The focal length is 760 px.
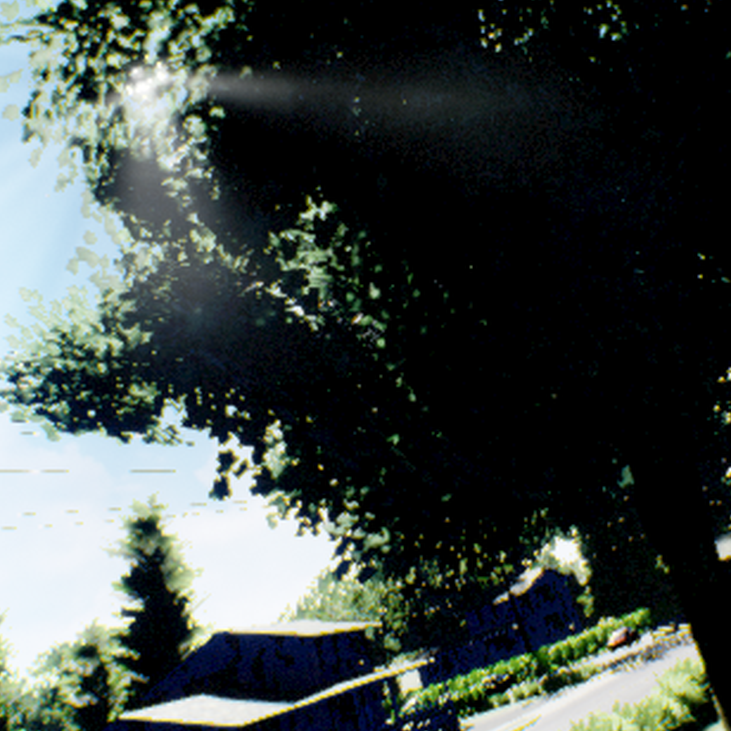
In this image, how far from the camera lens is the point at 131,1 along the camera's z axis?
12135 millimetres

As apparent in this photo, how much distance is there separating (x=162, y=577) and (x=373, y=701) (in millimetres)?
25062

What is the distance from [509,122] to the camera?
551 inches

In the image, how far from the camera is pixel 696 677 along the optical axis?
79.9 ft

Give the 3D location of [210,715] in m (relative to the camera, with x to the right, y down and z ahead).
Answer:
(-7.43, 17.26, 41.38)

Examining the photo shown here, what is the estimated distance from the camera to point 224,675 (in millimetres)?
51531

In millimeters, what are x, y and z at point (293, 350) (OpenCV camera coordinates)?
(-1084, -329, 12512)

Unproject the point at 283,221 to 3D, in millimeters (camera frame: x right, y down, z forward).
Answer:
(-1065, -2037, 10507)

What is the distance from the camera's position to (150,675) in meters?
70.6

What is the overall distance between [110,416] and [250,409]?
4750 millimetres

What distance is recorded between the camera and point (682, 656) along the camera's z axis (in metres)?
44.3

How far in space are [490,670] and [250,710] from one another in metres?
40.2

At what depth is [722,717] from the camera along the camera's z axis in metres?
15.7

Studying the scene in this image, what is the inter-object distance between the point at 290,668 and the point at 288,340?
4171 cm

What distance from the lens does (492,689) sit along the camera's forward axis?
71.5 m

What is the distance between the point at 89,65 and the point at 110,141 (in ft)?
6.76

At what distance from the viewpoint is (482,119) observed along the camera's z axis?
615 inches
